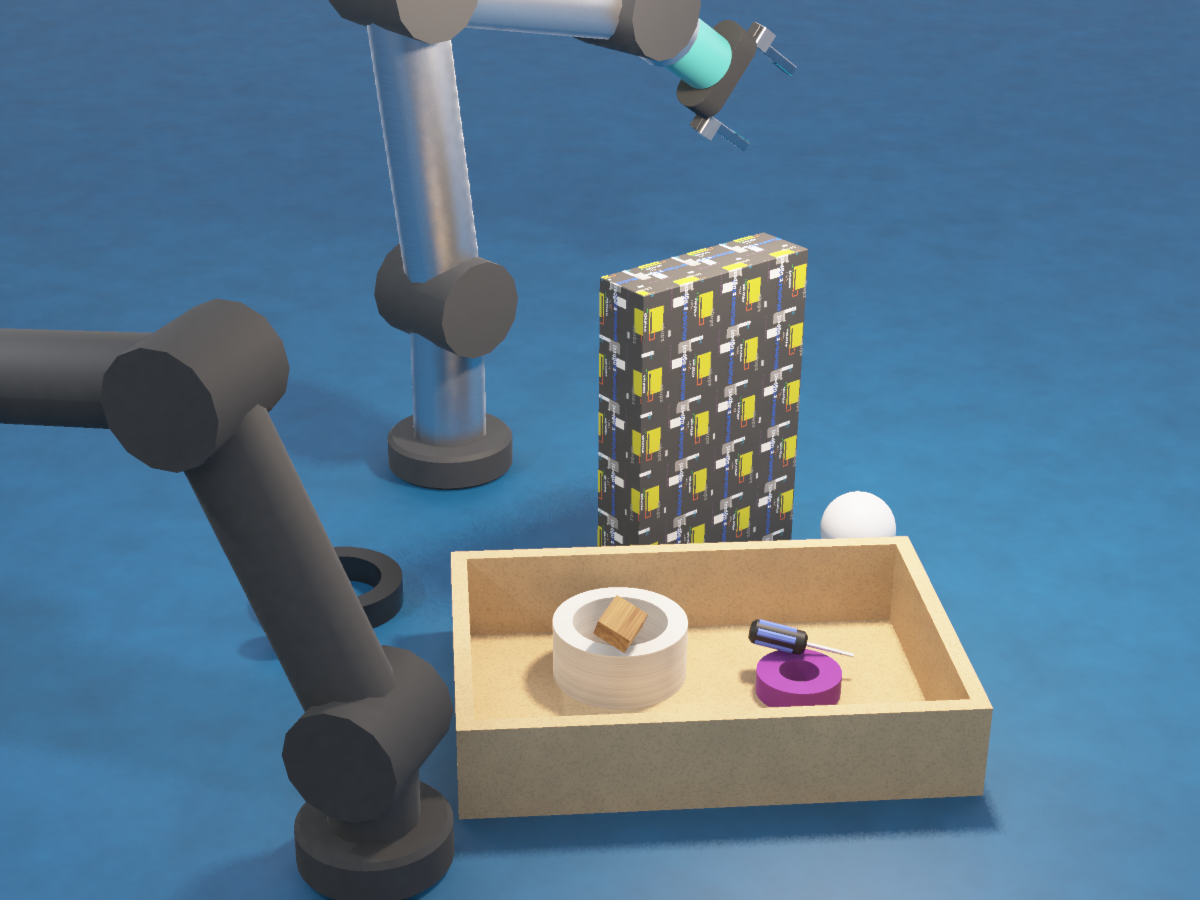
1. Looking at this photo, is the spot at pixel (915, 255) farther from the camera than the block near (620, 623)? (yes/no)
Yes.
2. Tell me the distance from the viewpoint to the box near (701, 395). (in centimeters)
158
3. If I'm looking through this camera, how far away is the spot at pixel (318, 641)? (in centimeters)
120
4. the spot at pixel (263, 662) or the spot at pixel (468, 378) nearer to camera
spot at pixel (263, 662)
